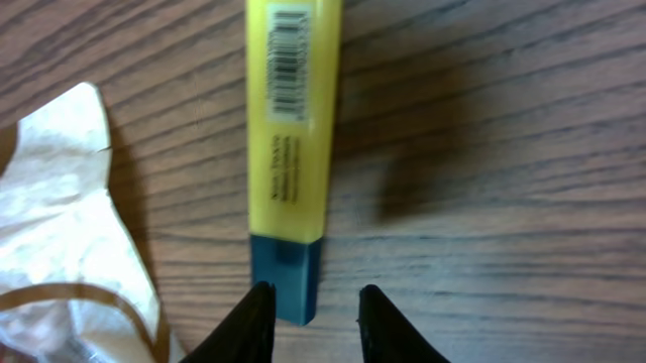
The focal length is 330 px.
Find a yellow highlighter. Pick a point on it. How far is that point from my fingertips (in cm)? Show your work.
Where the fingertips would meet: at (319, 300), depth ≈ 9.5 cm
Yellow highlighter: at (293, 25), depth ≈ 8.6 cm
Forward = object depth - fingertip depth = 8.6 - 9.5 = -0.9 cm
Right of the fingertips ≈ -0.7 cm
Down from the fingertips ≈ -7.6 cm
Total distance = √(forward² + right² + down²) = √((-0.9)² + (-0.7)² + (-7.6)²) = 7.7 cm
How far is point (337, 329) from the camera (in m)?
0.133
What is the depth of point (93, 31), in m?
0.113
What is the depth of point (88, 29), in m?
0.113
